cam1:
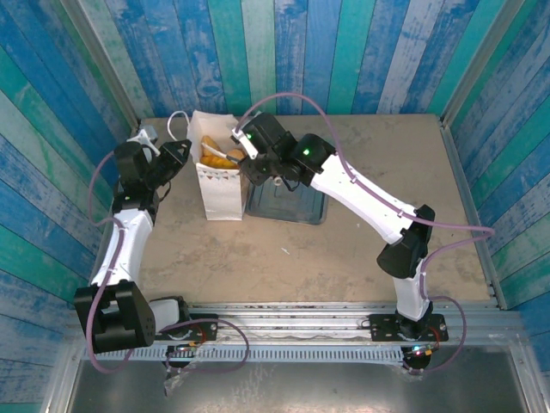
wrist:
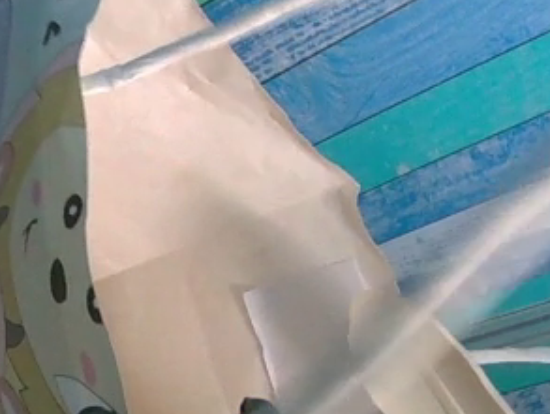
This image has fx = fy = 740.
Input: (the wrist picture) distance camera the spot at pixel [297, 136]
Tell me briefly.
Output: 0.218 m from the camera.
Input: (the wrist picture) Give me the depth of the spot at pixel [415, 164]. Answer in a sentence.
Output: It's about 0.712 m away.
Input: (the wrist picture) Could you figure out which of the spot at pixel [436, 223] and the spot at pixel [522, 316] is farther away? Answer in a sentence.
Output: The spot at pixel [522, 316] is further away.
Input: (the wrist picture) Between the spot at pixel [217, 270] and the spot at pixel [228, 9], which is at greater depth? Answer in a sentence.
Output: The more distant is the spot at pixel [228, 9].
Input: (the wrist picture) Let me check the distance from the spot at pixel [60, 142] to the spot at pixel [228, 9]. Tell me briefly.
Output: Just about 0.432 m.
